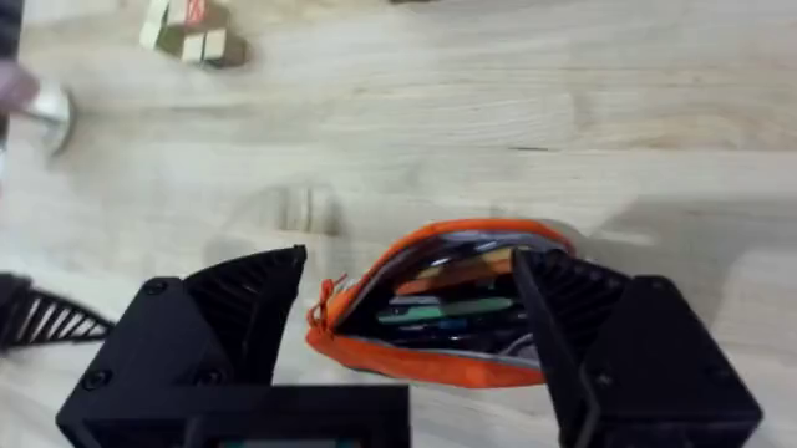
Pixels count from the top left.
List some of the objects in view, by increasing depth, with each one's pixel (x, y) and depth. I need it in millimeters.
orange pencil case: [440, 305], 354 mm
small wooden block: [222, 47], 488 mm
small wooden block: [193, 45], 507 mm
small wooden block: [155, 34], 535 mm

